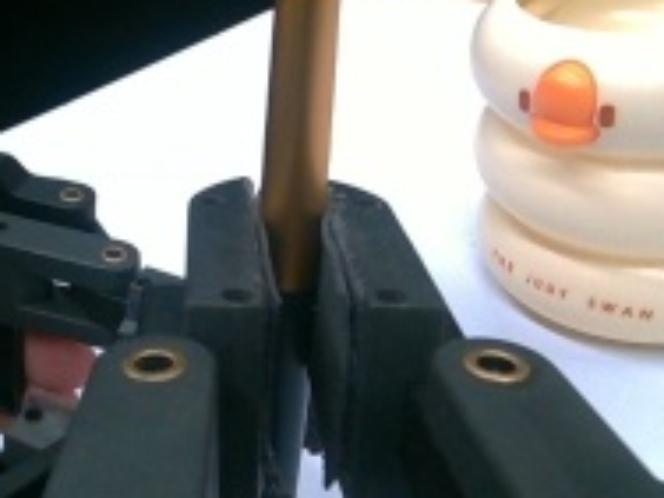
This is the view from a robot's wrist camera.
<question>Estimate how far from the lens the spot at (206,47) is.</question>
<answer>20.7 in</answer>
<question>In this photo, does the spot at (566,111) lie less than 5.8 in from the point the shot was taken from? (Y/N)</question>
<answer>N</answer>
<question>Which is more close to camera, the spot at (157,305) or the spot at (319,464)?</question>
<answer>The spot at (157,305)</answer>
